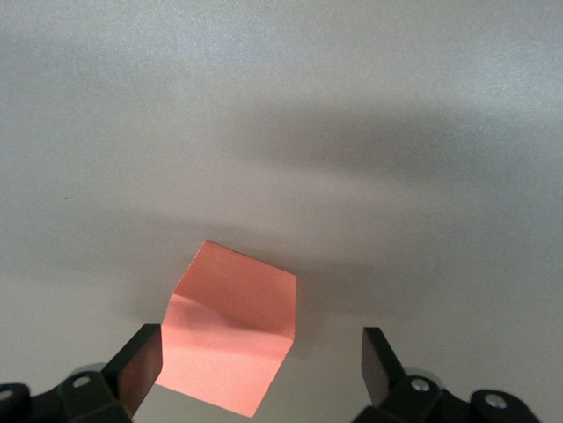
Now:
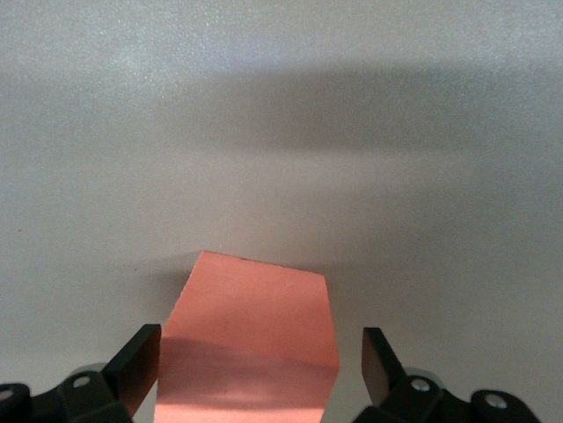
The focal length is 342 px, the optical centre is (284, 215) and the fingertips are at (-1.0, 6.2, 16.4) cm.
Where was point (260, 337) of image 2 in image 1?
[241, 309]
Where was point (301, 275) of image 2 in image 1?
[278, 272]
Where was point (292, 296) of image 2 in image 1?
[269, 285]
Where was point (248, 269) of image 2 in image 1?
[239, 260]
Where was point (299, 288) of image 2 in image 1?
[275, 281]
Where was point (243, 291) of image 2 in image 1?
[233, 275]
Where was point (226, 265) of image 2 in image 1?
[222, 254]
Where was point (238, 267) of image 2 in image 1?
[232, 257]
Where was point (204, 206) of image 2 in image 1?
[213, 202]
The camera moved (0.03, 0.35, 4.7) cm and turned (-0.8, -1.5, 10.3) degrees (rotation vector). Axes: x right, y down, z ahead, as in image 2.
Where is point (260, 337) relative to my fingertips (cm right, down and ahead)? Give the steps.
Same point in image 1: (241, 309)
Lens distortion: small
With the camera's turn undone = (241, 309) rotated by (0.8, 1.5, -10.3) degrees = (267, 309)
Parallax in y = 309 - 337 = -28 px
Pixels from centre = 309 - 215 = 94 px
Depth = (focal length * move down - pixels from centre * move ahead) / parallax = (342 * 0.35 - 94 * 4.7) / (-28) = (119.7 - 441.8) / (-28) = -322.1 / (-28) = 11.5 cm
Right of the camera = (x - centre x) * depth / focal length = (260 - 284) * 11.5 / 342 = -0.8 cm
Down from the camera = (y - centre y) * depth / focal length = (337 - 215) * 11.5 / 342 = 4.1 cm
Offset = (right, down, depth) - fingertips = (-0.8, 4.1, 11.5) - (-1.0, 6.2, 16.4) = (0.2, -2.1, -4.9) cm
Between the fingers? no
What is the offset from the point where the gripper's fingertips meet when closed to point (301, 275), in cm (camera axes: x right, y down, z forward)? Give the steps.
Same point in image 1: (278, 272)
Lens distortion: small
With the camera's turn undone = (278, 272) rotated by (0.8, 1.5, -10.3) degrees = (297, 266)
Parallax in y = 266 - 275 = -9 px, too small to triangulate
Depth ~ 16.3 cm
Right of the camera = (x - centre x) * depth / focal length = (301 - 284) * 16.3 / 342 = 0.8 cm
Down from the camera = (y - centre y) * depth / focal length = (275 - 215) * 16.3 / 342 = 2.9 cm
Offset = (right, down, depth) - fingertips = (0.8, 2.9, 16.3) - (-1.0, 6.2, 16.4) = (1.8, -3.3, -0.1) cm
Between the fingers? no
